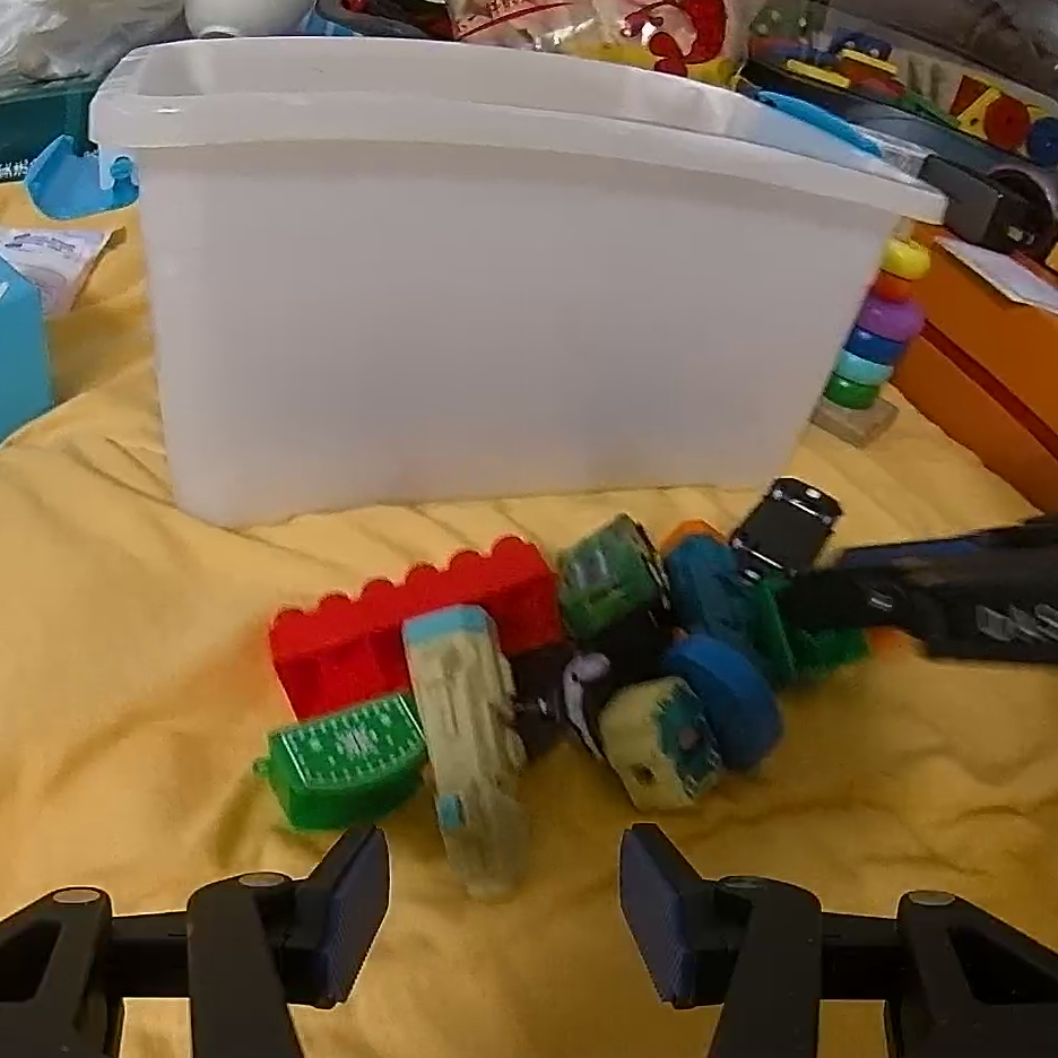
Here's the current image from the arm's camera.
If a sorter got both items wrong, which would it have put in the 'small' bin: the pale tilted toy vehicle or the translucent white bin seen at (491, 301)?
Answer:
the translucent white bin
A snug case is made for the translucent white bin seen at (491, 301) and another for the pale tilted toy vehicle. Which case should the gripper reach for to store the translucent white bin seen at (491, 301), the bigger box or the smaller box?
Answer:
the bigger box
